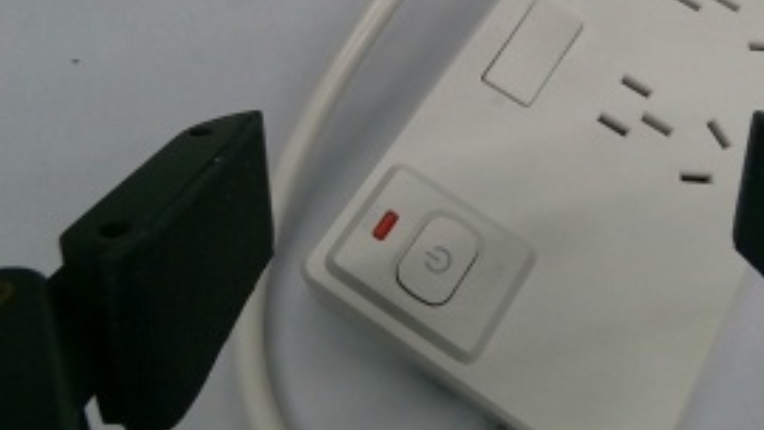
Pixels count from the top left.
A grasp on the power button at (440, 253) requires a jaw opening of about 13 mm.
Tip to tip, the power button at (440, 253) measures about 18 mm.
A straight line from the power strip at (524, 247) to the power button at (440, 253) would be 19 mm long.
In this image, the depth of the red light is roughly 134 mm.
